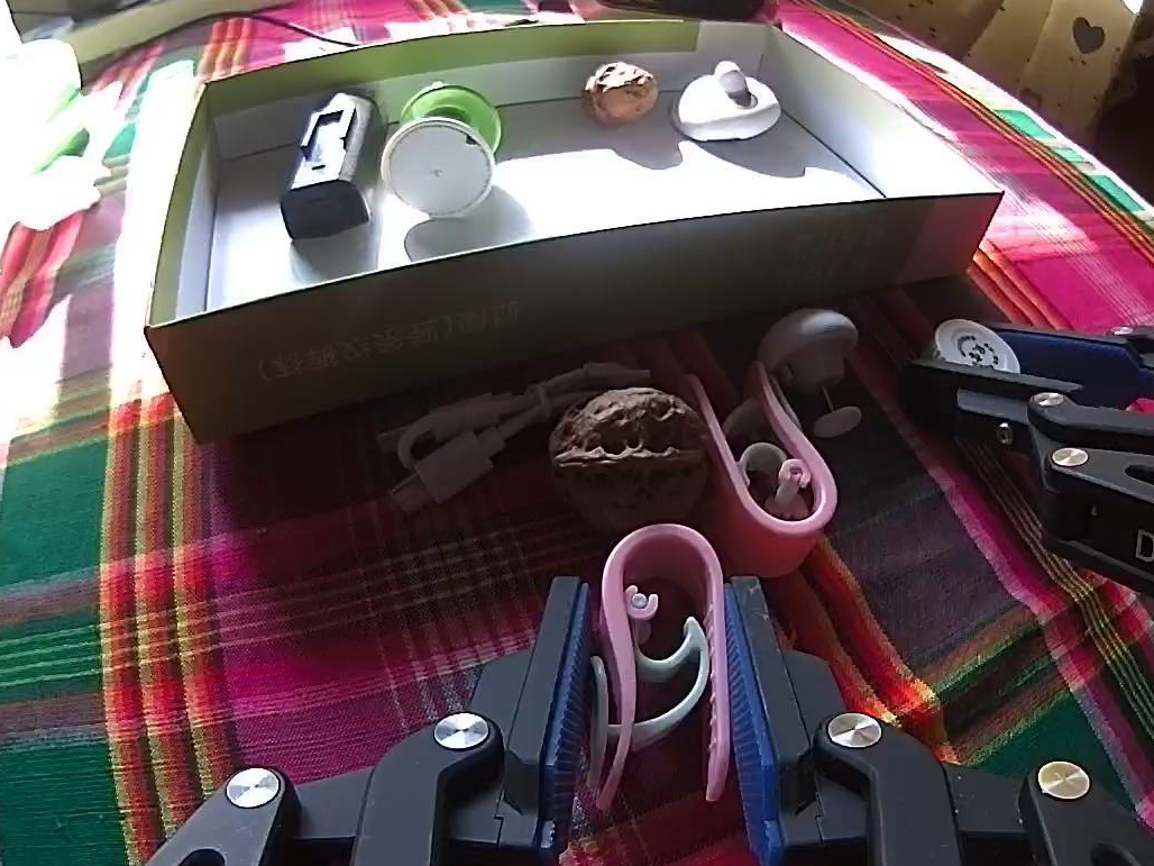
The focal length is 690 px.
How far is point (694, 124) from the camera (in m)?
0.245
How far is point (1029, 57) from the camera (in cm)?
72.7
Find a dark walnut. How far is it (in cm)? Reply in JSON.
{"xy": [626, 468], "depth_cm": 12.4}
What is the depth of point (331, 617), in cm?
12.0
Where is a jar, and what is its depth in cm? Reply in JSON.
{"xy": [977, 347], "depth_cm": 17.1}
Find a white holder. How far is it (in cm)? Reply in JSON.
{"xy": [727, 109], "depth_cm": 24.1}
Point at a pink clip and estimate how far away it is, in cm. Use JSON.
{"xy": [660, 547], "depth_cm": 12.1}
